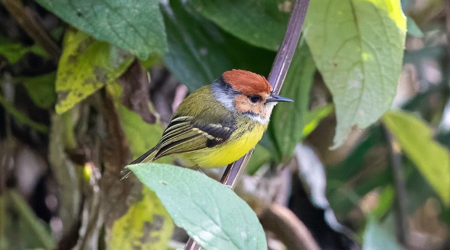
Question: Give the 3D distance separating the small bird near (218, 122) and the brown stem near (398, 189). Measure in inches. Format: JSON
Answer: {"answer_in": 6.9}

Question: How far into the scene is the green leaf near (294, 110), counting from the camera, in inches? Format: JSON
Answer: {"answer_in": 12.8}

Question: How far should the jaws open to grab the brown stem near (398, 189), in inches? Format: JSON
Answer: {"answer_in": 0.3}

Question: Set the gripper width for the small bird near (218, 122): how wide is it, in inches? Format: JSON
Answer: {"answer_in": 1.6}

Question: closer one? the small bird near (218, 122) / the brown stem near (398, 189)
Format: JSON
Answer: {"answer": "small bird"}

